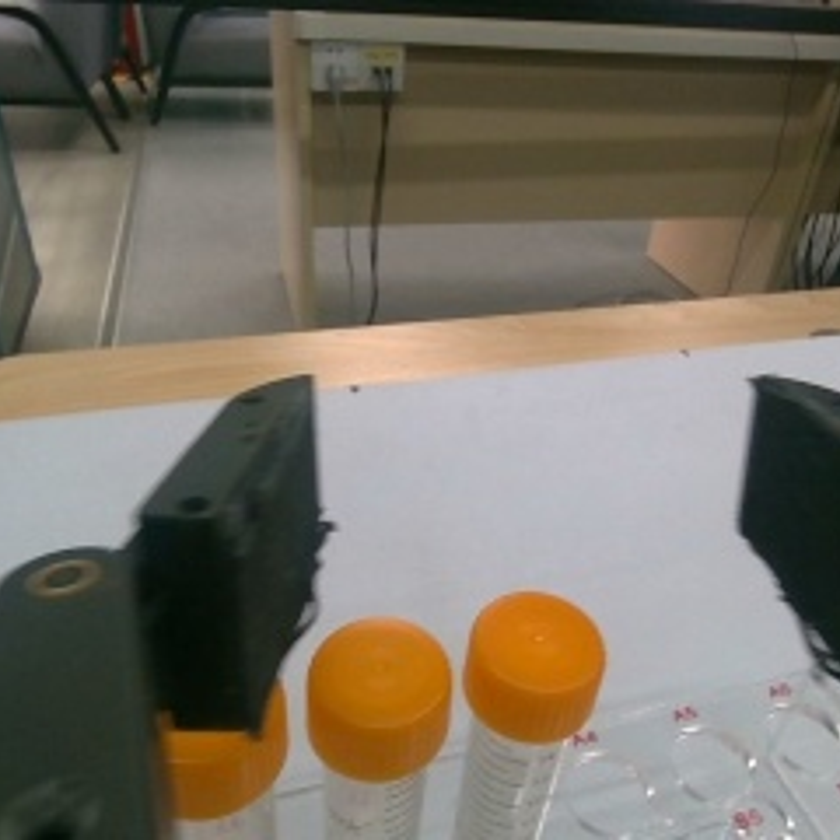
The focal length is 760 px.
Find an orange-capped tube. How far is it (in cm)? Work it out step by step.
Position in the image: (533, 656)
Opposite edges: (473, 713), (582, 720)
Size in pixels = sqrt((582 - 473)^2 + (720 - 713)^2) = 109 px
Actual size: about 1.6 cm
Depth = focal length * actual size / size in pixels = 760 * 1.6 / 109 = 11.2 cm
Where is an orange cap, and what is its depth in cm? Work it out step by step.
Position in the image: (379, 677)
Opposite edges: (379, 621), (379, 782)
Size in pixels = 782 - 621 = 161 px
Actual size: about 2.2 cm
Depth = focal length * actual size / size in pixels = 760 * 2.2 / 161 = 10.4 cm
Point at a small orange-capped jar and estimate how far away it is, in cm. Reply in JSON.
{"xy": [225, 764], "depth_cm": 8.1}
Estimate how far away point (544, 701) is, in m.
0.11
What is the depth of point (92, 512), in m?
0.30
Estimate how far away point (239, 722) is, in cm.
7.6
